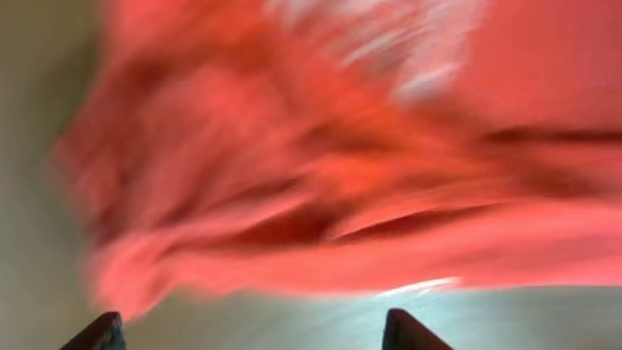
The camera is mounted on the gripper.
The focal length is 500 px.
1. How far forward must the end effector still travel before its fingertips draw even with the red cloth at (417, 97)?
0.161 metres
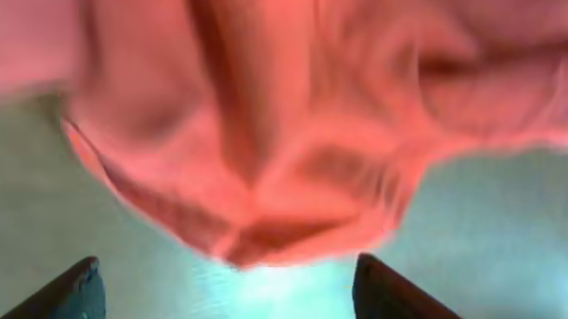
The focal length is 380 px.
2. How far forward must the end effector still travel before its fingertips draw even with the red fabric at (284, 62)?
0.079 metres
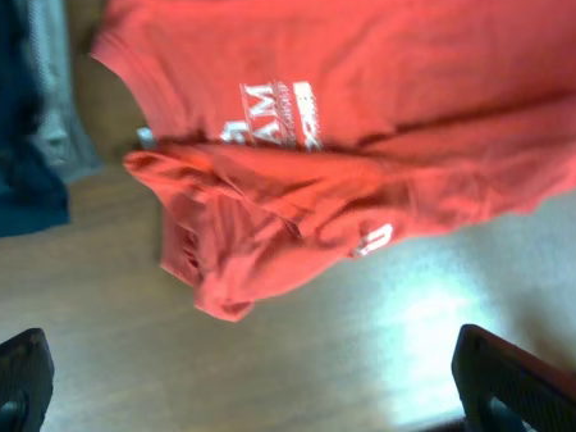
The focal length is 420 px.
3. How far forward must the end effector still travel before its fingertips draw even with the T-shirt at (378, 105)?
0.320 metres
